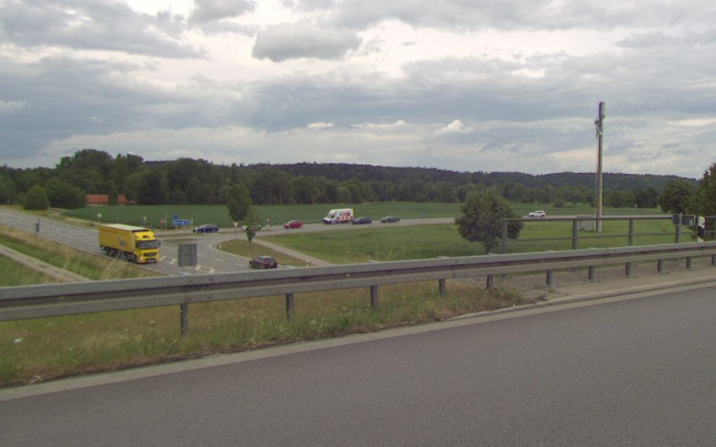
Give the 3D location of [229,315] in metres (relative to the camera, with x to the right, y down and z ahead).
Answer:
(-1.76, 1.23, 9.07)

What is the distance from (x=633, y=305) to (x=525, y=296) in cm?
165

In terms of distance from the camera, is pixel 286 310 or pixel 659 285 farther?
pixel 659 285

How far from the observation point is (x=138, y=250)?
79.2 meters

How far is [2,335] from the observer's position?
828 cm

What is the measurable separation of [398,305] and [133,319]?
3.69 metres

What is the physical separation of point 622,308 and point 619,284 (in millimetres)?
2539

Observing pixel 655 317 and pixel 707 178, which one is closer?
pixel 655 317

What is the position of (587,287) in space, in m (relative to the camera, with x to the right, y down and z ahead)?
(4.11, 1.10, 11.33)

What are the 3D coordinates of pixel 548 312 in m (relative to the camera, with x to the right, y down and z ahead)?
(2.75, 1.24, 9.20)

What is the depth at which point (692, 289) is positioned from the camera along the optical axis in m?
11.8

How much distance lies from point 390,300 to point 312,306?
1.13m

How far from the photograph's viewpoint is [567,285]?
11.6 metres

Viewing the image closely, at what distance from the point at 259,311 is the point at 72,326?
2.44 meters

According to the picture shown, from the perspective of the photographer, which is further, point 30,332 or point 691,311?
point 691,311

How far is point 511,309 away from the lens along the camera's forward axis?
9.34 metres

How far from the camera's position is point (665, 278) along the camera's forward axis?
1282cm

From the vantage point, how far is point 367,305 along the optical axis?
29.1 feet

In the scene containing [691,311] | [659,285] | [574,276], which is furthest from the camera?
[574,276]

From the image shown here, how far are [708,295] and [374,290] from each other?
634cm

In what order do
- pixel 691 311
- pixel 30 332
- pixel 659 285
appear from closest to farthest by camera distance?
pixel 30 332 → pixel 691 311 → pixel 659 285

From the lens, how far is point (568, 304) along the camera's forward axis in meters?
9.88

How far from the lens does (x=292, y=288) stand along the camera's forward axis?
766cm
